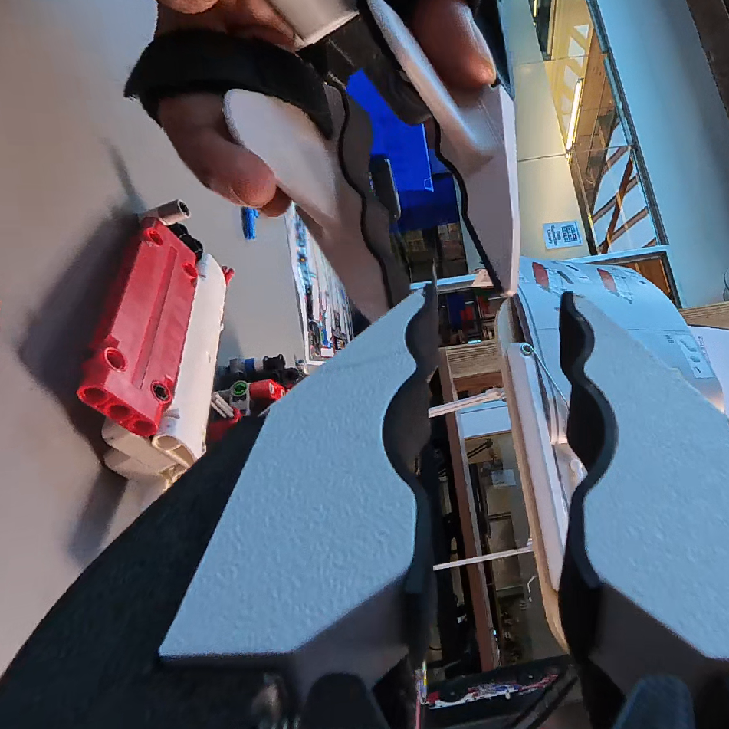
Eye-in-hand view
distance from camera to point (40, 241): 19.5 cm
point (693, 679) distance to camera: 5.7 cm
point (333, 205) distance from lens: 19.1 cm
